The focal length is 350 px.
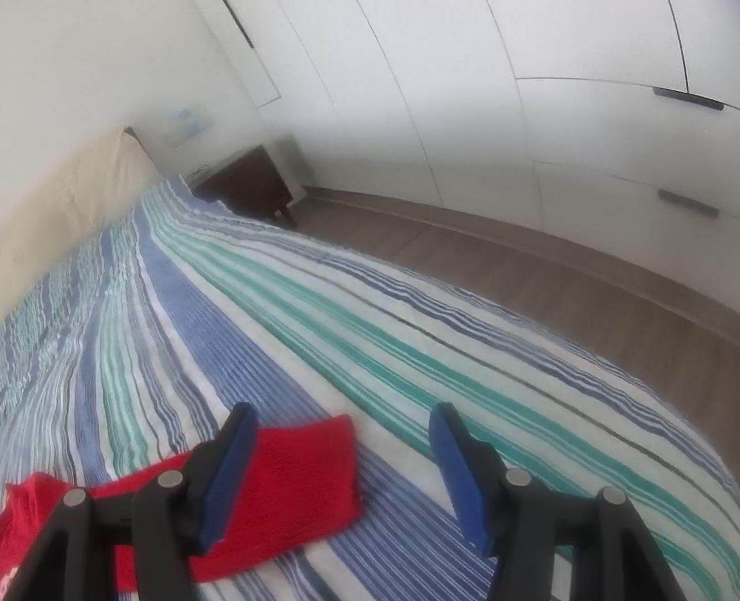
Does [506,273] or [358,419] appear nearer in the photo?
[358,419]

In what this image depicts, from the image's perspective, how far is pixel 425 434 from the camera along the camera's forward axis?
0.563 feet

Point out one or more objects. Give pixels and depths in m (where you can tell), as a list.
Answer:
- dark nightstand [252, 186]: 1.456 m
- cream headboard cushion [38, 236]

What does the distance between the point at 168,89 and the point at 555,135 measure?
1744mm

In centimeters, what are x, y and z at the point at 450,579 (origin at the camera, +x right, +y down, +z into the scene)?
(3.8, 11.7, 11.0)

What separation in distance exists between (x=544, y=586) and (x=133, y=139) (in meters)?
1.811

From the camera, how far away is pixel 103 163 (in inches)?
45.13

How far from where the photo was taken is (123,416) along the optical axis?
278 mm

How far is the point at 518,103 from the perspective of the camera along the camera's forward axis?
0.637 m

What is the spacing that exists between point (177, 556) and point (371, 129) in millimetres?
1232

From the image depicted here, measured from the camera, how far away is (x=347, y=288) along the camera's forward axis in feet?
0.904

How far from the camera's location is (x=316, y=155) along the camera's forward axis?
152.8cm

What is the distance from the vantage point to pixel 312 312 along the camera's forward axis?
269 millimetres

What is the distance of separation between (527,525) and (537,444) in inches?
3.99

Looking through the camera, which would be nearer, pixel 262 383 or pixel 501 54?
pixel 262 383

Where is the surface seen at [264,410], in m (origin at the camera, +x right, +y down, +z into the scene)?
(-0.071, 0.074, 0.220)

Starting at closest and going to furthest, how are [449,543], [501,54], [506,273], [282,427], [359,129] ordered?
[449,543] < [282,427] < [501,54] < [506,273] < [359,129]

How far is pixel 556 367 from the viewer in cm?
16.9
